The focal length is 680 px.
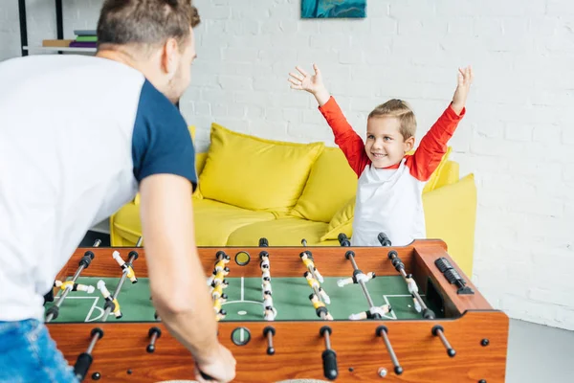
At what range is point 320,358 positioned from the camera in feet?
4.71

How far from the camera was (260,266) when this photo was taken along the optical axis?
1914 millimetres

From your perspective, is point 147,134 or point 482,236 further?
point 482,236

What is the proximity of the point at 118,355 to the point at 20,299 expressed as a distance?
1.15ft

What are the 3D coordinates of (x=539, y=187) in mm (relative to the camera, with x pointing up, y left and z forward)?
(21, -1241, 3352)

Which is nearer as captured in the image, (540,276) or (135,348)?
(135,348)

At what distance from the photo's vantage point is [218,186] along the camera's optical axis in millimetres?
3965

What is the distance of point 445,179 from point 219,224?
3.80ft

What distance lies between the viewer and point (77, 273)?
1.80 meters

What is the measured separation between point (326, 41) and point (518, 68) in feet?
3.47

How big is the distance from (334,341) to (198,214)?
231 cm

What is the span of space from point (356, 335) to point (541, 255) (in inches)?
88.7

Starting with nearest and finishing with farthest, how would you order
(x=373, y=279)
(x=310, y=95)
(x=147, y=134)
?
(x=147, y=134), (x=373, y=279), (x=310, y=95)

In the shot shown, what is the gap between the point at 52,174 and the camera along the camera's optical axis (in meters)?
1.08

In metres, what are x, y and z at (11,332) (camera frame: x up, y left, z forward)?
(-0.23, 0.45, 1.11)

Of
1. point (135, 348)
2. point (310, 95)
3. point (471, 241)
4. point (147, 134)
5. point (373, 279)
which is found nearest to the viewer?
point (147, 134)

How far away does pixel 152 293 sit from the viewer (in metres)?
1.12

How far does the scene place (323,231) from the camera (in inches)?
133

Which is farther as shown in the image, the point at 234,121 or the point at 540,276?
the point at 234,121

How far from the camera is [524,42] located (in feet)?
10.7

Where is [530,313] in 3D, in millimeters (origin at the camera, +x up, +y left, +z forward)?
(-619, -1237, 3457)

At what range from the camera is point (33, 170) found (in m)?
1.07

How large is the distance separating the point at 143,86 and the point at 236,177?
277 cm
